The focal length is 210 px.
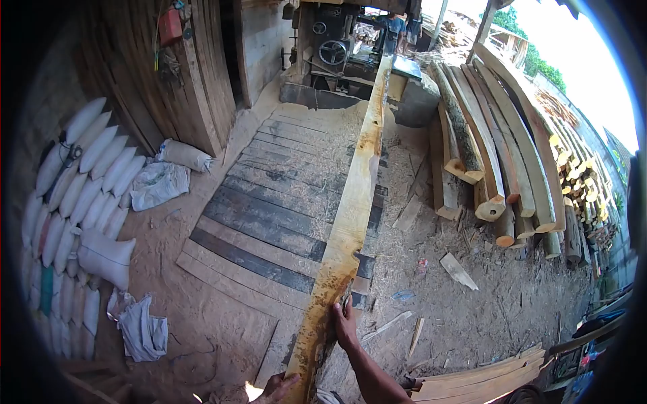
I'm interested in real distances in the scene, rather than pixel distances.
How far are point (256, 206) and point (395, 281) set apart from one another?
1259 millimetres

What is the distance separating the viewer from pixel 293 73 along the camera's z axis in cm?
210.7

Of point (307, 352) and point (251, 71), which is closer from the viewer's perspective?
point (307, 352)

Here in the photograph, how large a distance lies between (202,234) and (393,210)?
1.64 meters

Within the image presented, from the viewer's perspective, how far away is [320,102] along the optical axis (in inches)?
91.89

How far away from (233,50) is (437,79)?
263.1 centimetres

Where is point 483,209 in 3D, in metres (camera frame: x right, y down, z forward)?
(1.206, 0.056, 1.271)

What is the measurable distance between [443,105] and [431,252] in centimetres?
150.2

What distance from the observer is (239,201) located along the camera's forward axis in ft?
5.40

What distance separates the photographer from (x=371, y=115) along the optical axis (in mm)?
1146

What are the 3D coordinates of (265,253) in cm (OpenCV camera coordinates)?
(-45.4, 37.9, 144.5)

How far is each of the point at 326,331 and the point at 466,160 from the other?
1338 mm

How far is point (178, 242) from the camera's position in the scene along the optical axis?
1383 mm

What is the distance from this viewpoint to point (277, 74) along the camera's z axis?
8.605 ft

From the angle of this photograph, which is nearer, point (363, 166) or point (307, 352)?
point (307, 352)

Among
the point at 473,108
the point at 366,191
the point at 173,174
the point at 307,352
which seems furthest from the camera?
the point at 473,108

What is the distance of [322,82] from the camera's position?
2.31 meters

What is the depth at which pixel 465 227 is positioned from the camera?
5.029ft

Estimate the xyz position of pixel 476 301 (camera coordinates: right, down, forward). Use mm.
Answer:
(1234, 826, 1239)

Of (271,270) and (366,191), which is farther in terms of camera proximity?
(271,270)

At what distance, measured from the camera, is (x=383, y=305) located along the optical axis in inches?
52.72

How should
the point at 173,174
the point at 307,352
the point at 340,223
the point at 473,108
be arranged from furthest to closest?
the point at 473,108 > the point at 173,174 > the point at 340,223 > the point at 307,352

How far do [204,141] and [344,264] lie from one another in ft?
5.65
